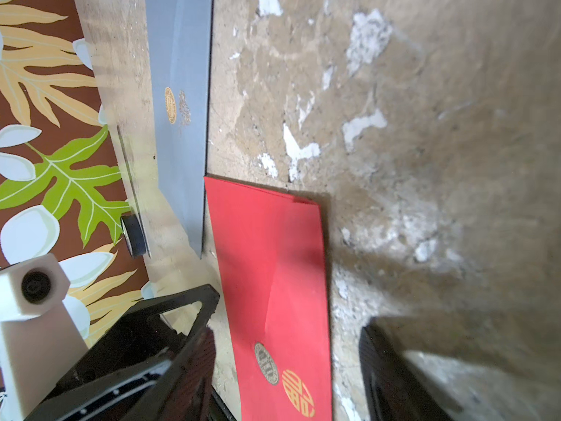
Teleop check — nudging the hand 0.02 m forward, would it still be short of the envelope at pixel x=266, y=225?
yep

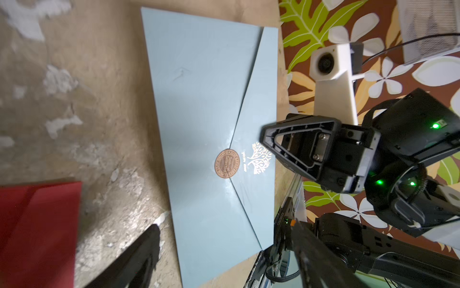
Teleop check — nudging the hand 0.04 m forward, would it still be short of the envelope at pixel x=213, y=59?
yep

